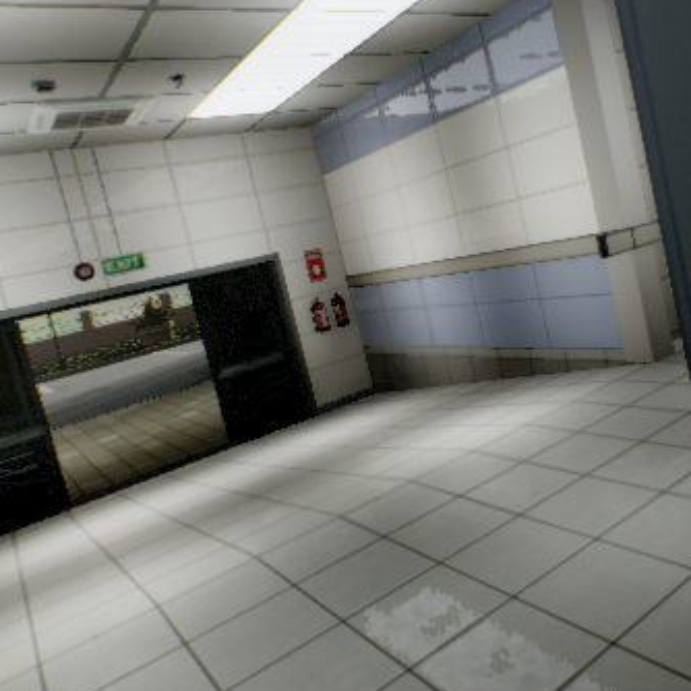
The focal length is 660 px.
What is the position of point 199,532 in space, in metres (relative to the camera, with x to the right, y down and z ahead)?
(-0.92, 1.22, 4.78)

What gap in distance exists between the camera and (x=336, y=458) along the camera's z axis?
577cm

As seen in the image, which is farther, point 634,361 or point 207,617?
point 634,361

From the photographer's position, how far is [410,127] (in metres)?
7.27

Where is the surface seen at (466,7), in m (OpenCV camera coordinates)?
(1.04, -2.92, 5.37)

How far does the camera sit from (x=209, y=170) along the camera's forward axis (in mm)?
8681

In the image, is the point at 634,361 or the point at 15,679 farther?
the point at 634,361

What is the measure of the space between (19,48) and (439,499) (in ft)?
13.4

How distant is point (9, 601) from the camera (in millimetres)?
4732

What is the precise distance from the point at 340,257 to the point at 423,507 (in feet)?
20.3

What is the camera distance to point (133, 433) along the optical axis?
1154 cm

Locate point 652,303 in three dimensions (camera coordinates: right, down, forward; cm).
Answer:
(258, -35, 519)

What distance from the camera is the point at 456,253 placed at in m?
7.19

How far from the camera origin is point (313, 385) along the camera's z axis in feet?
30.7

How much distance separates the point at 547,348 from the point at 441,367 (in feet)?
6.25

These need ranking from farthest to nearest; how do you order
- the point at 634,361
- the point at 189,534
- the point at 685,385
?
the point at 634,361, the point at 189,534, the point at 685,385

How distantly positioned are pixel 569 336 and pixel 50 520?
572cm

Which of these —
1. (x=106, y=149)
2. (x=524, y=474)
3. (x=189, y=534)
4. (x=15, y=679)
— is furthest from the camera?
(x=106, y=149)

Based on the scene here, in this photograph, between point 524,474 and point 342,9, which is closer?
point 524,474

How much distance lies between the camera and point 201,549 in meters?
4.32

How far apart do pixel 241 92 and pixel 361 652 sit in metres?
5.73

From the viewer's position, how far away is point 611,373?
17.6 ft

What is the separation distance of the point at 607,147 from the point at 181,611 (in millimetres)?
4322
